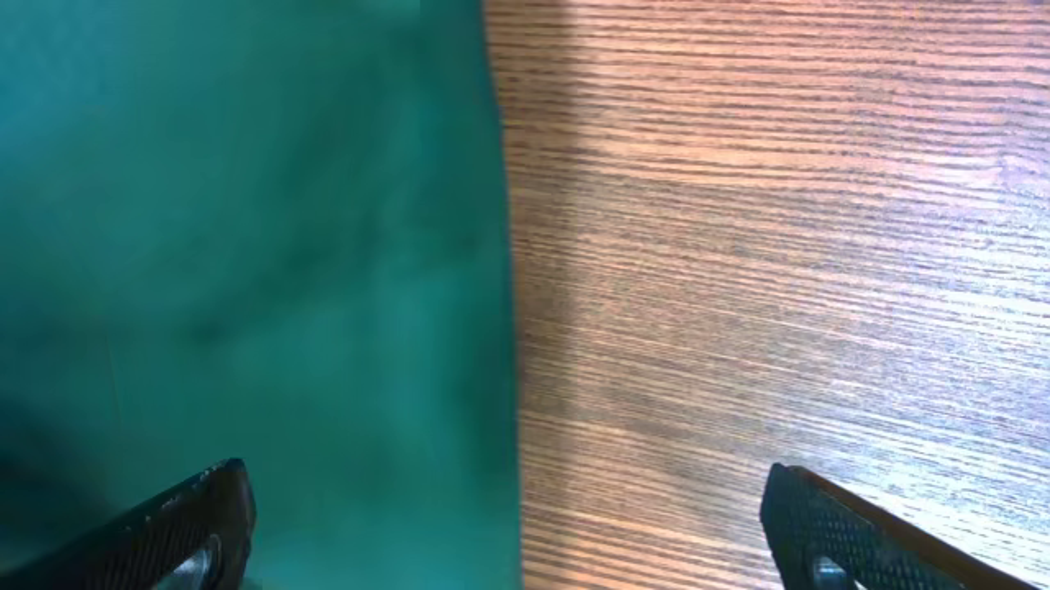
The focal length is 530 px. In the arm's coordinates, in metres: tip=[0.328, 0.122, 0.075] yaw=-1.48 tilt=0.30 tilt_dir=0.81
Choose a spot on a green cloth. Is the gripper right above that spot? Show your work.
Green cloth: pixel (256, 248)
Where the gripper would land: (573, 346)
Offset right in the image ≈ -0.117 m
Offset up in the image ≈ 0.030 m
Image right, in the arm's axes = (cos(yaw), sin(yaw)) = (cos(-1.48), sin(-1.48)) = (0.091, -0.996)
Image up, in the arm's axes = (-sin(yaw), cos(yaw)) = (0.996, 0.091)
Move = offset right · image right + offset up · image up = -0.117 · (0.091, -0.996) + 0.030 · (0.996, 0.091) = (0.019, 0.119) m
Target = tip + move = (0.328, 0.122) + (0.019, 0.119) = (0.347, 0.241) m
Length of the move = √(0.019² + 0.119²) = 0.121 m
Lined up (within 0.02 m)? 0.121 ≥ 0.02, so no
